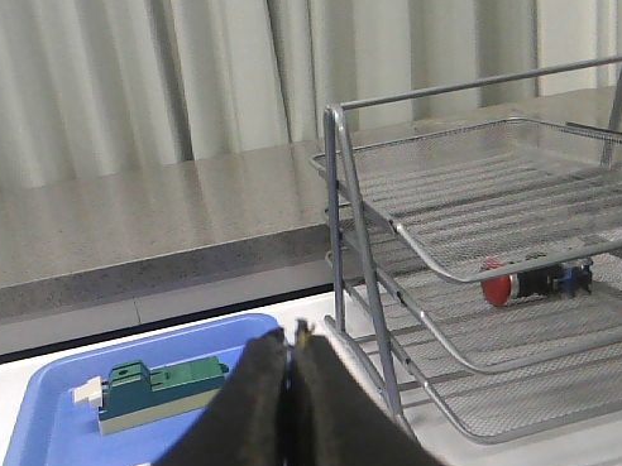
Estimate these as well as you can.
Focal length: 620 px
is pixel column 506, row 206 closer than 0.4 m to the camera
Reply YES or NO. NO
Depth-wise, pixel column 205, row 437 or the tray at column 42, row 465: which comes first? pixel column 205, row 437
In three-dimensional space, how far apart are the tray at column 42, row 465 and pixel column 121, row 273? 0.253 m
